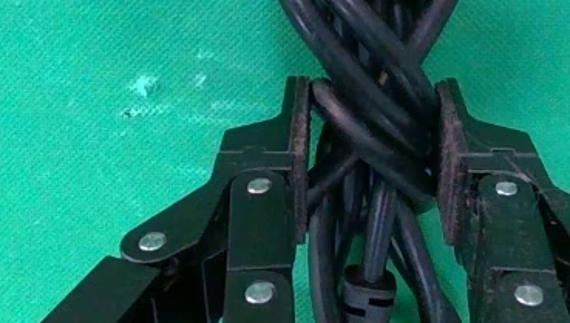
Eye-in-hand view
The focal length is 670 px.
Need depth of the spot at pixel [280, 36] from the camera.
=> 17.5 centimetres
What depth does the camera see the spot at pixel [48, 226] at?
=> 19.7 centimetres
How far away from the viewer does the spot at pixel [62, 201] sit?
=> 19.4 centimetres
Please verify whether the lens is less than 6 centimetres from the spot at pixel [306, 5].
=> no
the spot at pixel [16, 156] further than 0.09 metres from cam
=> yes
